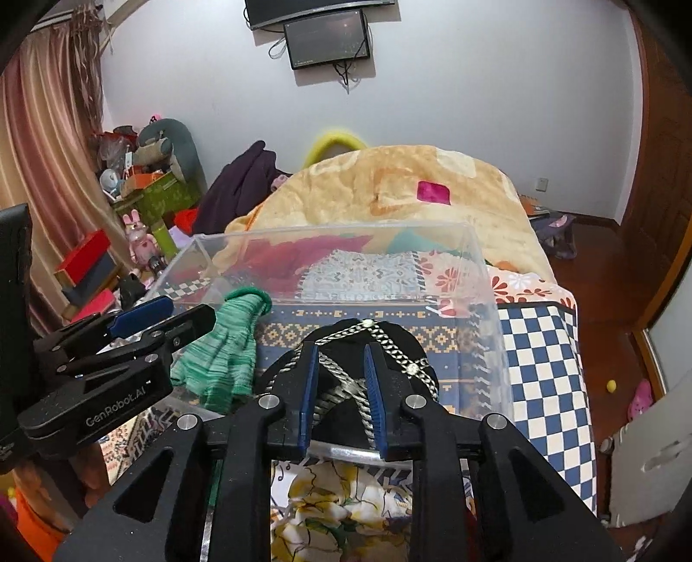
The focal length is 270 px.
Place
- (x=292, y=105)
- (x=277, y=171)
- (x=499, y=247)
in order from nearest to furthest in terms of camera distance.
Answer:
1. (x=499, y=247)
2. (x=277, y=171)
3. (x=292, y=105)

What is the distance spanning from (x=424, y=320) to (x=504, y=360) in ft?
0.370

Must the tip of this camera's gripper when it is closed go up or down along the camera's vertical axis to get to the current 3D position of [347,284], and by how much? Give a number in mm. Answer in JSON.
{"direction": "up", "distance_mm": 39}

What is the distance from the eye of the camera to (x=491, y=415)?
6.7 cm

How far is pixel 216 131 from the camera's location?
1318 millimetres

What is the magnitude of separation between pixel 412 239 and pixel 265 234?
0.123 metres

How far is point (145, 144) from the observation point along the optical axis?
1.234m

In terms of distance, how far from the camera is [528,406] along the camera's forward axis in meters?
0.141

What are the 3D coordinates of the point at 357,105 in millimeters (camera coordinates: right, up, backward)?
(107, 950, -1166)

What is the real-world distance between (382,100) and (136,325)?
1441 millimetres

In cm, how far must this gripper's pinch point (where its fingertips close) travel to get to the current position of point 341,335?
5.2

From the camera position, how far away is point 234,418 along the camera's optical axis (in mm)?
69

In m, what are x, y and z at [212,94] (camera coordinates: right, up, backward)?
(-0.738, 1.139, -1.146)

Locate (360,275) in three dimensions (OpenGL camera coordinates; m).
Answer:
(0.019, 0.010, -0.231)

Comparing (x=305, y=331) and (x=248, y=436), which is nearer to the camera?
(x=248, y=436)

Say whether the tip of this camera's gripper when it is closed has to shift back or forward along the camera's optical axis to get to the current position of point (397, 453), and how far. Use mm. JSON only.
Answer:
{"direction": "back", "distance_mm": 66}

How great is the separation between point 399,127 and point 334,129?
0.357m

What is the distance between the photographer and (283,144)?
4.499 feet

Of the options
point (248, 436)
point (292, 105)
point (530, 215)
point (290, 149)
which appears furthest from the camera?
point (290, 149)

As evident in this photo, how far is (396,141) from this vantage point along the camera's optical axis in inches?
50.28

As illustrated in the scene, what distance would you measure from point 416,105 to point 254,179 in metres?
0.958

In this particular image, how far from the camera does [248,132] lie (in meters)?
1.324

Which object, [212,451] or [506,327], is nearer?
[212,451]

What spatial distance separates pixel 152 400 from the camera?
0.280 ft

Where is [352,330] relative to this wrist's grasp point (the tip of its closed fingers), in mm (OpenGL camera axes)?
(9, 6, -54)

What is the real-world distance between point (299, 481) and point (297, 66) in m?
1.494
